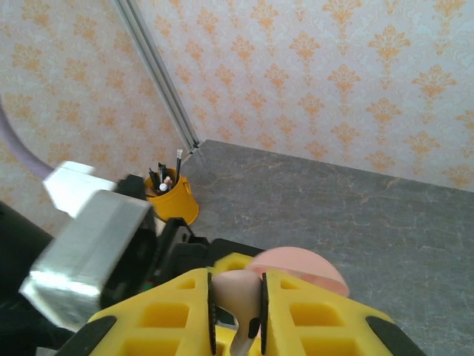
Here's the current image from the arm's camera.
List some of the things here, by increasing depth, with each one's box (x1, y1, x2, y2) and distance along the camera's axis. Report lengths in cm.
- yellow pen cup: [145, 168, 199, 225], 63.5 cm
- black pen: [149, 168, 160, 192], 65.4 cm

